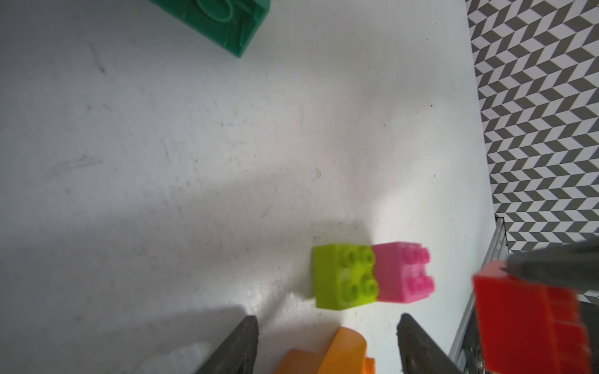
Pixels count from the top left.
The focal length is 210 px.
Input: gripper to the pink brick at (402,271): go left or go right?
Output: Right
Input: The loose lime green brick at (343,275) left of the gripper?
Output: No
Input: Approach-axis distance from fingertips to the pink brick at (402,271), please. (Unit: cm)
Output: Approx. 3.0 centimetres
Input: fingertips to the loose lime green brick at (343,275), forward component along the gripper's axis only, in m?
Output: Approx. 0.022 metres
